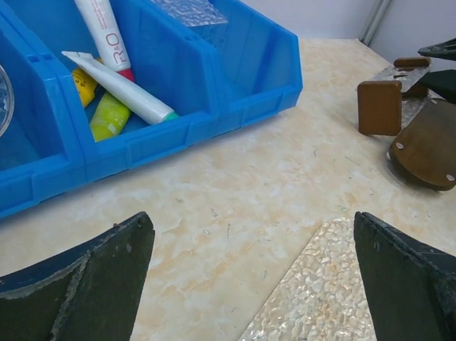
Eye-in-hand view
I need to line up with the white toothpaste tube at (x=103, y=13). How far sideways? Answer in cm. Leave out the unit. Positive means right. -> -18.2
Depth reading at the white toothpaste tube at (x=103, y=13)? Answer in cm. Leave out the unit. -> 41.1
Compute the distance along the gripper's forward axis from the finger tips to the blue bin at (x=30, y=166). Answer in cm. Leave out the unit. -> 9.5
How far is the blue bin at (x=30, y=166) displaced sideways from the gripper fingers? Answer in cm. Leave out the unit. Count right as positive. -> -17.4
